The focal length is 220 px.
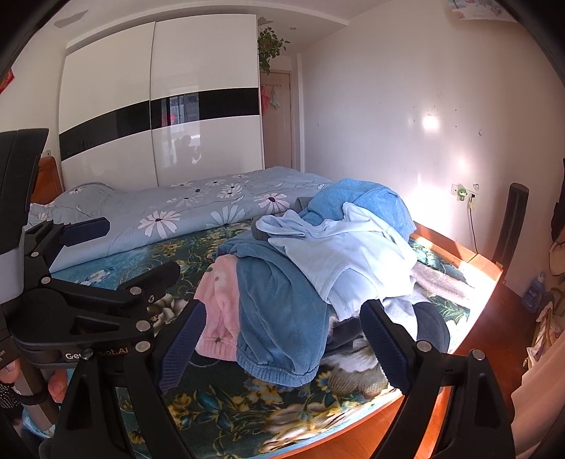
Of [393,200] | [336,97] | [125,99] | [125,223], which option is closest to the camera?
[393,200]

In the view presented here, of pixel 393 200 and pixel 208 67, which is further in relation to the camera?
pixel 208 67

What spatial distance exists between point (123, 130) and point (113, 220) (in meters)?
1.214

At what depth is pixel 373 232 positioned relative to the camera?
0.330 meters

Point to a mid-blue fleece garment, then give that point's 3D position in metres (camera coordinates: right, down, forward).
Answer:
[279,311], at (-0.003, 0.090, 0.277)

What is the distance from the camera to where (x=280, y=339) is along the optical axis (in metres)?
0.252

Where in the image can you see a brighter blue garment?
[356, 201]

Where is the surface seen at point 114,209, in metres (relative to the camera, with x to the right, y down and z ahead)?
(-1.049, -0.210, 1.053)

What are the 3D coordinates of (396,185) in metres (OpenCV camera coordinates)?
(1.135, -0.575, 1.876)

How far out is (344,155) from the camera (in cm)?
255.2

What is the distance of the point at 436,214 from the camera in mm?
1496

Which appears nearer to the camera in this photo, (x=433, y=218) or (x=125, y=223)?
(x=125, y=223)

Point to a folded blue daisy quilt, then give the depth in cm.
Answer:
(183, 211), 84.0 cm

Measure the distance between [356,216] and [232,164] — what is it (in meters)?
1.839

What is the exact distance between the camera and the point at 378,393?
255mm

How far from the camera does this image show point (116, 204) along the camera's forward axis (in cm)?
117.9

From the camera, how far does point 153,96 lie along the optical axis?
1353mm

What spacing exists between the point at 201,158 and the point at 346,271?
191.6 centimetres

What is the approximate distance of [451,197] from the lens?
1.312 m

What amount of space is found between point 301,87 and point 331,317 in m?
3.828
